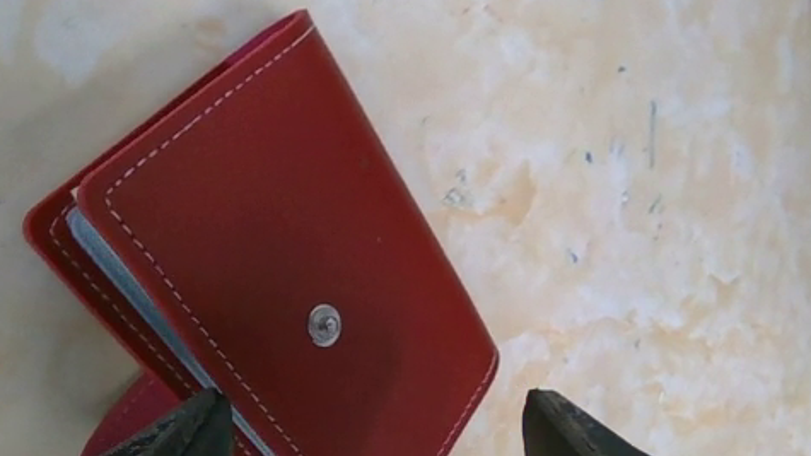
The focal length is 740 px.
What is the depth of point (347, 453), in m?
0.159
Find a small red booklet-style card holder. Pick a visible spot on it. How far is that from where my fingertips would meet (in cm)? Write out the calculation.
Where the fingertips would meet: pixel (380, 402), depth ≈ 14.9 cm
Small red booklet-style card holder: pixel (236, 236), depth ≈ 13.9 cm
Ahead = object depth - fingertip depth = 13.9 - 14.9 = -1.0 cm
Right of the fingertips ≈ -2.7 cm
Down from the fingertips ≈ -3.2 cm
Total distance = sqrt(ahead^2 + right^2 + down^2) = sqrt((-1.0)^2 + (-2.7)^2 + (-3.2)^2) = 4.3 cm
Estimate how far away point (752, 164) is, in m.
0.324
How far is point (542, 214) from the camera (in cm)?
24.1
